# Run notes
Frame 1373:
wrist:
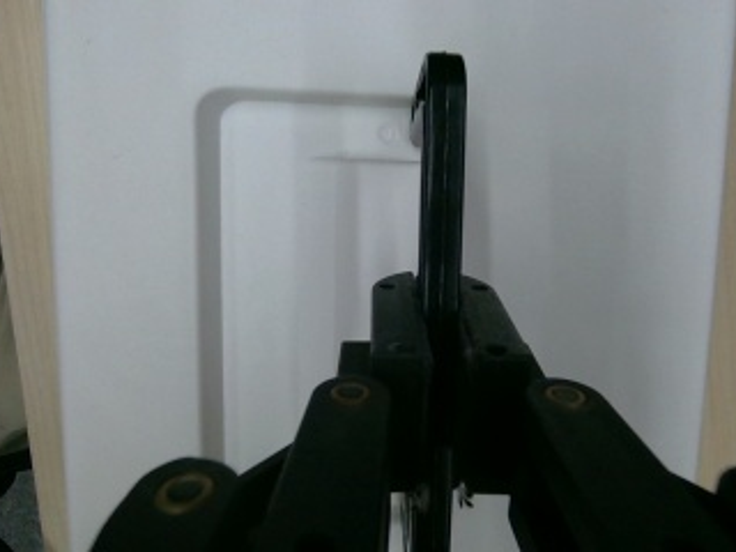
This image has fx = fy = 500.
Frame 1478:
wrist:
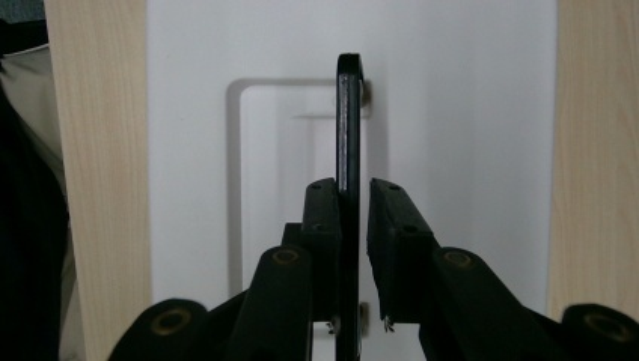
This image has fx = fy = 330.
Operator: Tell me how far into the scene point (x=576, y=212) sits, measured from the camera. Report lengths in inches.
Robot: 11.7
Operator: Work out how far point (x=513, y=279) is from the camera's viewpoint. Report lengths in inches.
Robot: 11.7
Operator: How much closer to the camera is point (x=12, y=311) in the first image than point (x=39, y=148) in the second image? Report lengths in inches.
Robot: 2.3
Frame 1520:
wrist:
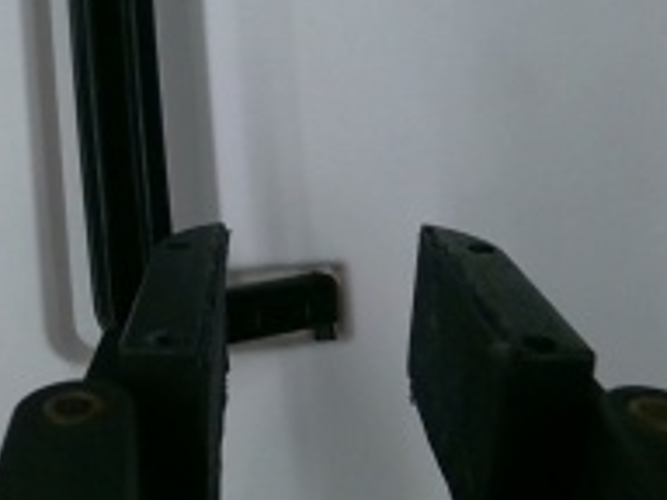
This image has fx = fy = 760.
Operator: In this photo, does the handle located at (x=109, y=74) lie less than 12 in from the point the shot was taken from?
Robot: Yes
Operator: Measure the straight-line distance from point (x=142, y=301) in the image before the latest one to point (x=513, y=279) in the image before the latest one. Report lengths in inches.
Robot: 13.0
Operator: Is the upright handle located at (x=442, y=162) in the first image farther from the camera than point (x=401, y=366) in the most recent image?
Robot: No
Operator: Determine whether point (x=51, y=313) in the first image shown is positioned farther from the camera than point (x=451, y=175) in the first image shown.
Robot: Yes
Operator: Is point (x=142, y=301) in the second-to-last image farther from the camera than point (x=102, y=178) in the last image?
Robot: Yes
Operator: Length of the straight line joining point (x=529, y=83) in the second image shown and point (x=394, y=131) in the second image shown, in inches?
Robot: 5.1
